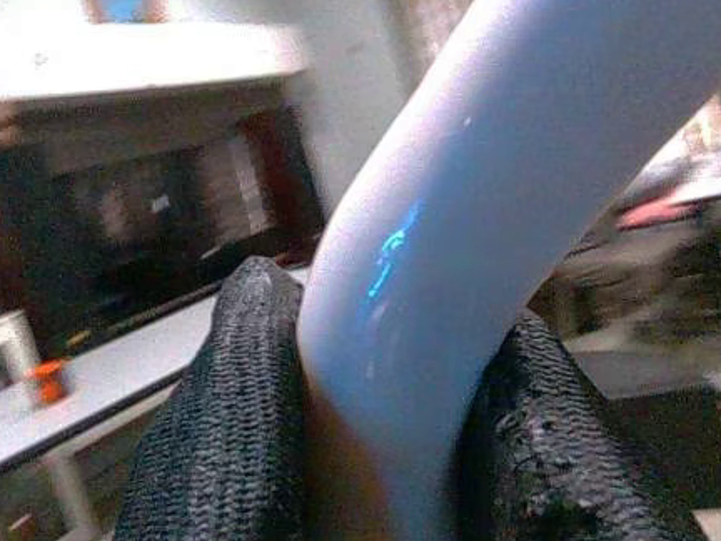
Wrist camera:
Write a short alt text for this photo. Gripper holding a curved, glossy pale object indoors
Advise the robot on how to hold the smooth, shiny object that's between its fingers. Grip firmly so it doesn't slip.
Give me the range from the camera to the spot at pixel x=339, y=446. Answer in mm. Return JSON. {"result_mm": 73}
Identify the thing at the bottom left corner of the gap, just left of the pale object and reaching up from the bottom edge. It's a dark, ridged, textured gripper finger.
Looking at this photo, what's the depth of the curved pale grip at x=526, y=167, in mm? Return JSON. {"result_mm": 67}
